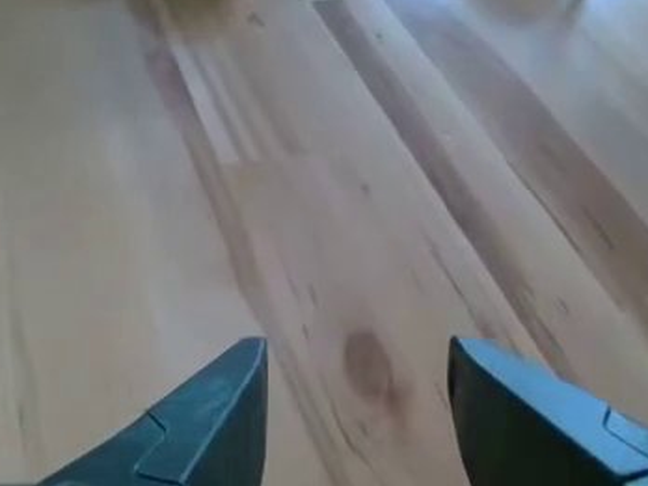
need distance the surface at (54, 373) to the surface at (66, 71)
Answer in centimetres. A rough figure will do. Answer: 16 cm
Measured from the camera, is the surface at (209, 60) farther than the surface at (406, 270)? Answer: yes
What distance is the surface at (218, 138) from the camera at in centimetres? A rough figure will do. Answer: 27 cm
How far does the camera sit from the surface at (54, 373) in centimetres? A rough figure will do. Answer: 20 cm
